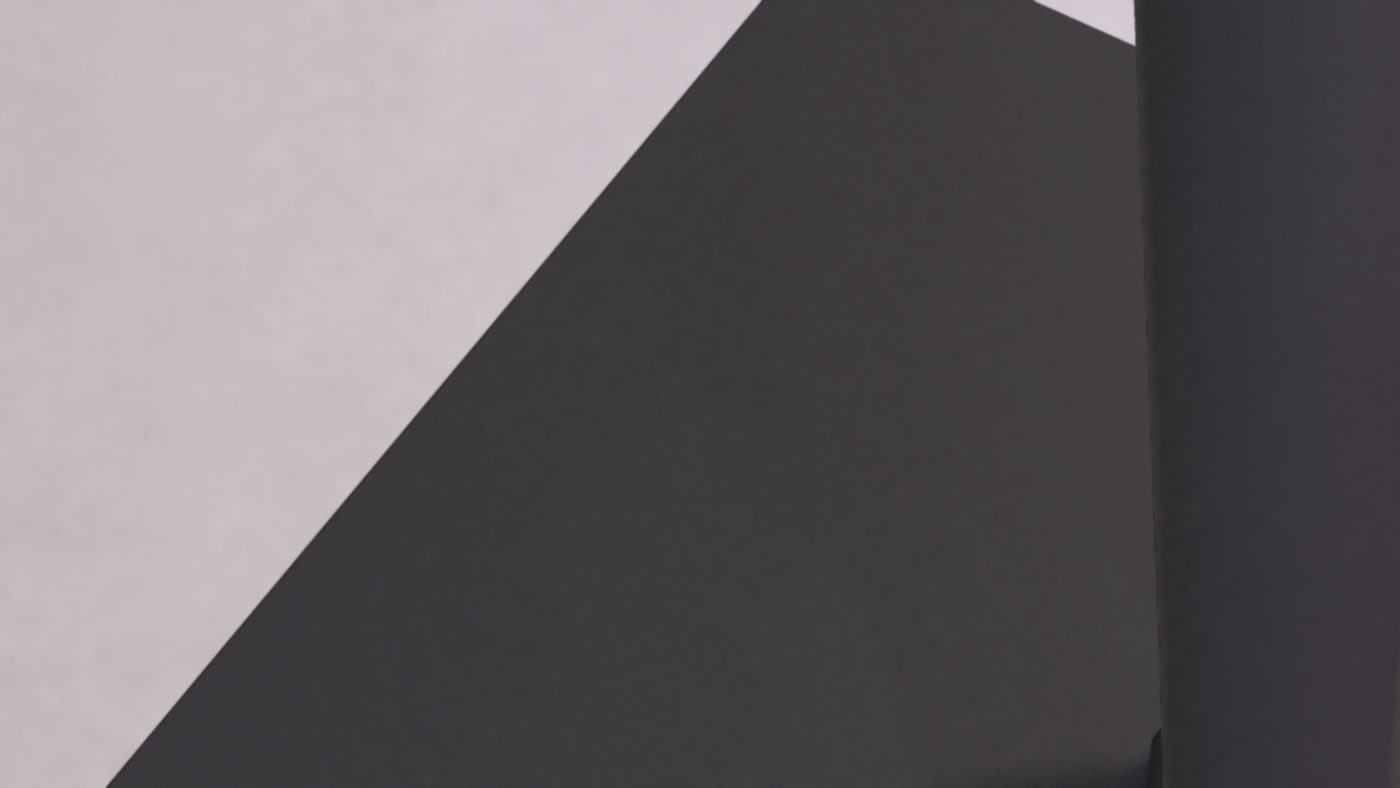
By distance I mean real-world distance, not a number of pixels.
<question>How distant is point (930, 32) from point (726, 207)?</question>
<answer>roughly 4.1 inches</answer>
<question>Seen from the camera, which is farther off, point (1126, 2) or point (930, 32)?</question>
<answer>The farther one is point (1126, 2).</answer>
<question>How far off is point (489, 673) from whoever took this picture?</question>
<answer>Maybe 37.3 inches.</answer>
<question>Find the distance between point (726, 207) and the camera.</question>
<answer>Roughly 41.4 inches.</answer>
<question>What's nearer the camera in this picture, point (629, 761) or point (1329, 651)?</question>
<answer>Point (1329, 651) is closest.</answer>
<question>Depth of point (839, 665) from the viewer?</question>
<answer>Its depth is about 37.4 inches.</answer>
